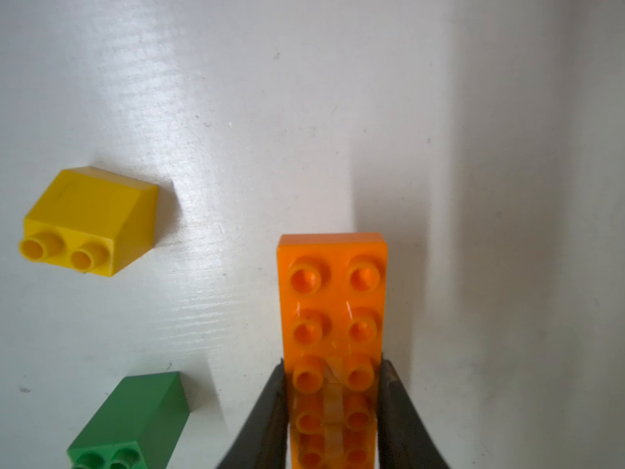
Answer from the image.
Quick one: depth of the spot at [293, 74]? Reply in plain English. The camera sees the spot at [293, 74] at a depth of 114 mm.
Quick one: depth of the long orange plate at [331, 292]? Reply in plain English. The camera sees the long orange plate at [331, 292] at a depth of 81 mm.
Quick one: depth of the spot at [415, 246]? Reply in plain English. The camera sees the spot at [415, 246] at a depth of 143 mm.
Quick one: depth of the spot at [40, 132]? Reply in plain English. The camera sees the spot at [40, 132] at a depth of 118 mm.
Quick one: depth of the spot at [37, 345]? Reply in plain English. The camera sees the spot at [37, 345] at a depth of 151 mm.
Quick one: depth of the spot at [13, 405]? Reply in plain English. The camera sees the spot at [13, 405] at a depth of 162 mm.
